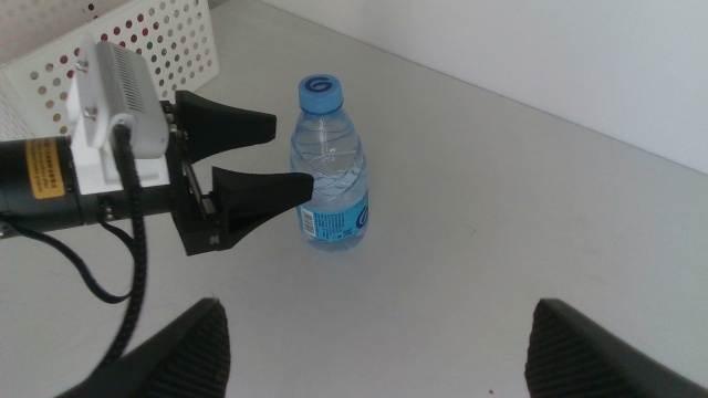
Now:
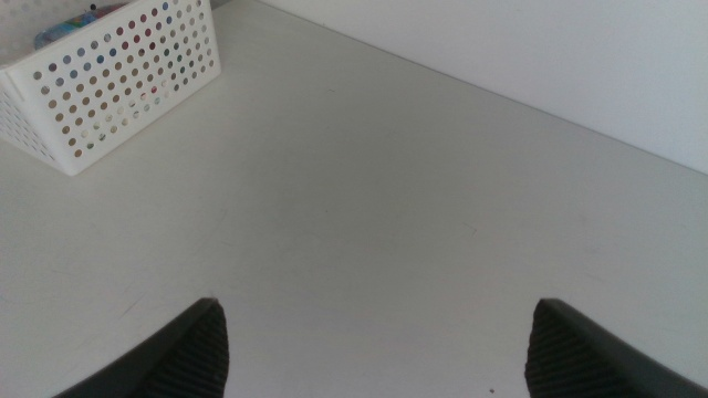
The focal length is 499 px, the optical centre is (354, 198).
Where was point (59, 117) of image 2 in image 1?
[56, 118]
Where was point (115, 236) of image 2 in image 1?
[113, 236]
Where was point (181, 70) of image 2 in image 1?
[179, 69]
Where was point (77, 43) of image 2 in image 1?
[74, 43]
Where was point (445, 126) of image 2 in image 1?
[444, 125]
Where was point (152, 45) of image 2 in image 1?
[149, 45]
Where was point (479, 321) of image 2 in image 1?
[479, 321]
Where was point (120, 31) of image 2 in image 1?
[116, 31]
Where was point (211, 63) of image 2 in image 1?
[210, 63]
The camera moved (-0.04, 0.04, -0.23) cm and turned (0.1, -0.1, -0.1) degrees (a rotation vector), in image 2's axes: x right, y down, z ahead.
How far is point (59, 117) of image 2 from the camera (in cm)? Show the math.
Same point in image 1: (56, 118)
Lens distortion: small
Corrected for the turn = (56, 118) rotated by (-0.1, 0.1, 0.1) degrees = (57, 118)
Parallax in x = 57 - 59 = -2 px, too small to triangulate
Estimated depth ≈ 49.2 cm
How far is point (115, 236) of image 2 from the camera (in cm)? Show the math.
Same point in image 1: (113, 236)
Lens distortion: small
Corrected for the turn = (113, 236) rotated by (-0.1, 0.1, 0.1) degrees = (114, 236)
Parallax in x = 114 - 115 = -1 px, too small to triangulate
Estimated depth ≈ 48.4 cm
